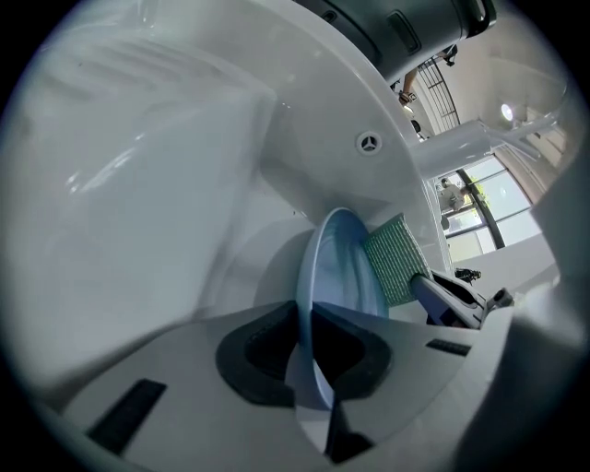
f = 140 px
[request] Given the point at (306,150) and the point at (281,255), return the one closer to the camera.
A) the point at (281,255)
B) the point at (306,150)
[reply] B)
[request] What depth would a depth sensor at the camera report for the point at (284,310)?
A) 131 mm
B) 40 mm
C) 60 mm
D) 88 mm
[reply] D)
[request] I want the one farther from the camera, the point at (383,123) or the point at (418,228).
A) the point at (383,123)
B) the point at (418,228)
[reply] B)
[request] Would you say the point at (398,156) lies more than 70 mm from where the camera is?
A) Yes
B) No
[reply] A)
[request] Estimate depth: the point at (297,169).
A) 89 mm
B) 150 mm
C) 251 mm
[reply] B)
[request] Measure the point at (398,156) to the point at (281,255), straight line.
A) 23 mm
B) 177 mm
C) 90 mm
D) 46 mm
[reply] B)
